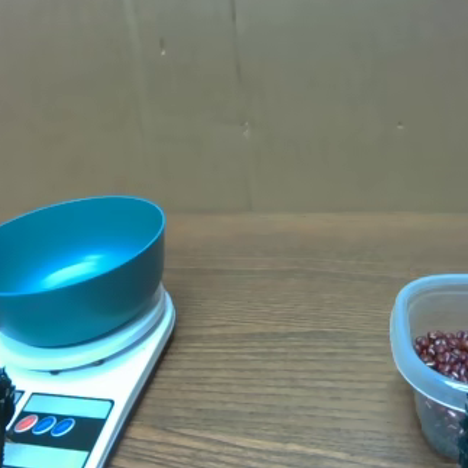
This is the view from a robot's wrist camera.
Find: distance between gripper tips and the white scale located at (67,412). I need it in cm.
27.2 cm
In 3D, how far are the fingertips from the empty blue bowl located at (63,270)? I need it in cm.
39.6 cm
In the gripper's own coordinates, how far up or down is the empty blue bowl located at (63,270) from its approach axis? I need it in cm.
15.5 cm down
